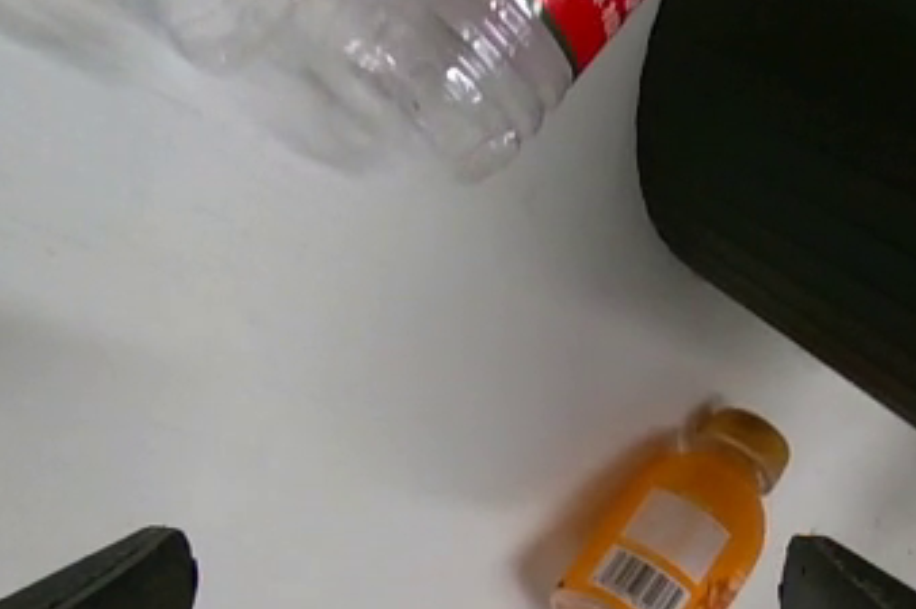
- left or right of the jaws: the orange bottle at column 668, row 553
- Right.
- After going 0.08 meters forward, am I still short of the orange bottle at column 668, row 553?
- Yes.
